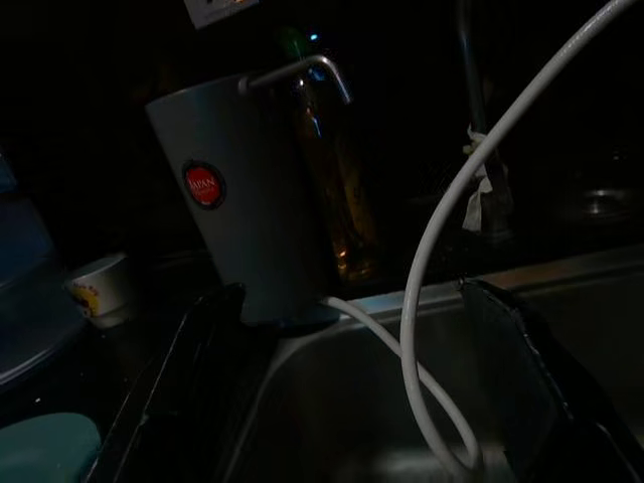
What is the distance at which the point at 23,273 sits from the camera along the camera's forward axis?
0.499 metres

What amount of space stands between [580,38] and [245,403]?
1.248 feet

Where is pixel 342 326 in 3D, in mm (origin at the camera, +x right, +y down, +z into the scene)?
(23, 101, 439)

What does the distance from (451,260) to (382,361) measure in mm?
133

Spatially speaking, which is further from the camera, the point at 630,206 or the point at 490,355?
the point at 630,206

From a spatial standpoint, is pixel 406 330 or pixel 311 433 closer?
pixel 406 330

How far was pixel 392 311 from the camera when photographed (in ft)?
1.420

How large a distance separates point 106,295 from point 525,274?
511mm

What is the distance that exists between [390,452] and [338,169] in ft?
1.060

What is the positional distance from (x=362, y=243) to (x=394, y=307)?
7.9 centimetres

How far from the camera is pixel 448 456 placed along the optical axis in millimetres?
279

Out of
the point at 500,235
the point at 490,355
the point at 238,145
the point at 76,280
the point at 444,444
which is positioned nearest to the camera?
the point at 490,355

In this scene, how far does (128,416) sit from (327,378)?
1.279 ft

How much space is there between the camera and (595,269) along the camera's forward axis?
0.384 meters

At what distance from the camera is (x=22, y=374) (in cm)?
47.5

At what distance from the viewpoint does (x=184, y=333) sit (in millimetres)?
79

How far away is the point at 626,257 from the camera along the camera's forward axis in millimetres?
380

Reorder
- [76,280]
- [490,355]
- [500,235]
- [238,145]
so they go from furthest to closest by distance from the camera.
[76,280] > [500,235] > [238,145] > [490,355]

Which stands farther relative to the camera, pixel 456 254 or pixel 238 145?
pixel 456 254

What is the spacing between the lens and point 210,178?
0.372 m

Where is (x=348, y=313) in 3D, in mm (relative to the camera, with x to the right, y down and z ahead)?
(30, 86, 438)

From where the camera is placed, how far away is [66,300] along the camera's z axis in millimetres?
554

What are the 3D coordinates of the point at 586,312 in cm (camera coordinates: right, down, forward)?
(25.3, 7.6, 38.5)
